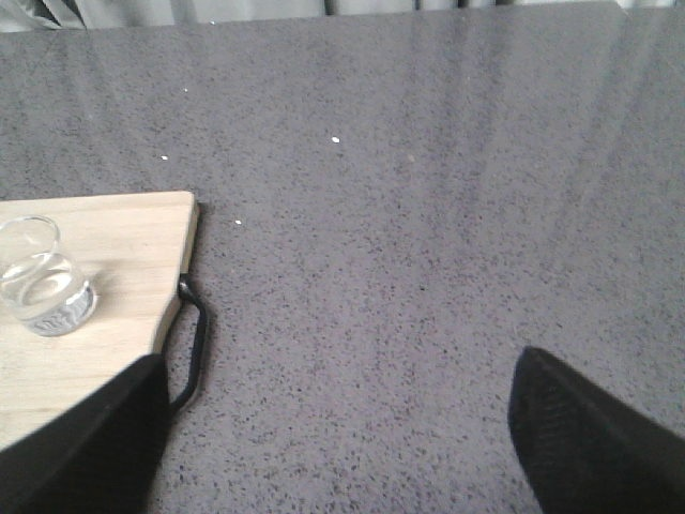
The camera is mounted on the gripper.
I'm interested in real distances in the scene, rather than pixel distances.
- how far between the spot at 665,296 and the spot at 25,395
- Roughly 15.7 inches.
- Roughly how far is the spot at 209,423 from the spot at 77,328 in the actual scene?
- Roughly 4.1 inches.
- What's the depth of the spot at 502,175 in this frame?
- Roughly 17.2 inches.
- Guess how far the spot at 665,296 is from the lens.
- Roughly 13.8 inches.
